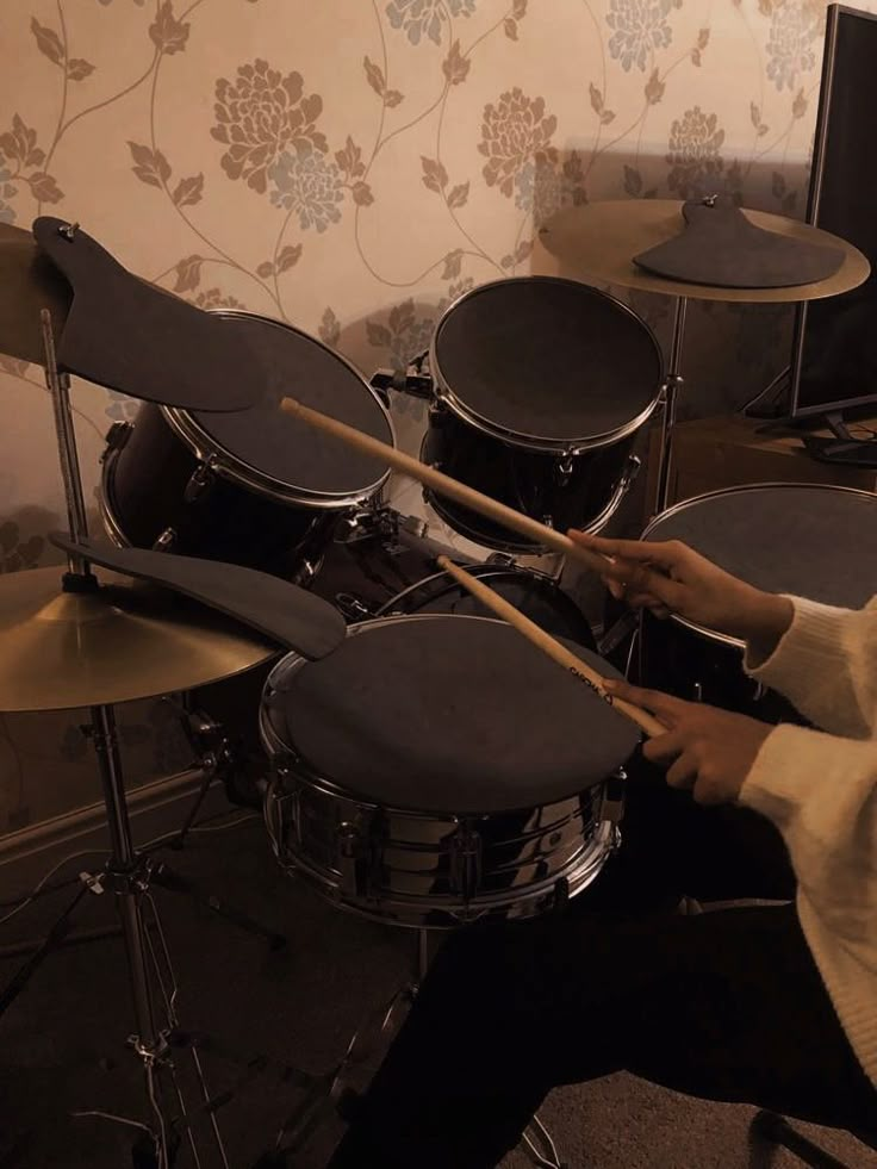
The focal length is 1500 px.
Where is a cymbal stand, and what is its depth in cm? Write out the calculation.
Pixel: (670, 406)
Edge pixels: (658, 514), (682, 297)
Apparent size = sqrt((682 - 658)^2 + (514 - 297)^2) = 218 px
True size ≈ 33.3 cm
Depth = focal length * true size / apparent size = 1500 * 33.3 / 218 = 229.1 cm
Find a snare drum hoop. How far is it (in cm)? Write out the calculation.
Pixel: (334, 784)
Edge pixels: (262, 695), (570, 798)
Apparent size = sqrt((570 - 262)^2 + (798 - 695)^2) = 325 px
True size ≈ 30.4 cm
Depth = focal length * true size / apparent size = 1500 * 30.4 / 325 = 140.3 cm
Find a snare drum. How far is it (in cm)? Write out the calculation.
Pixel: (442, 771)
Edge pixels: (267, 750), (621, 796)
Apparent size = sqrt((621 - 267)^2 + (796 - 750)^2) = 357 px
True size ≈ 33.5 cm
Depth = focal length * true size / apparent size = 1500 * 33.5 / 357 = 140.8 cm
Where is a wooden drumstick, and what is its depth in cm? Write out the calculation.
Pixel: (445, 484)
Edge pixels: (282, 400), (604, 567)
Apparent size = sqrt((604 - 282)^2 + (567 - 400)^2) = 363 px
True size ≈ 34.7 cm
Depth = focal length * true size / apparent size = 1500 * 34.7 / 363 = 143.4 cm
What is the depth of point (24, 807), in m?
2.051
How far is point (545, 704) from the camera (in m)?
1.459
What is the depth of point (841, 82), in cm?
233.8
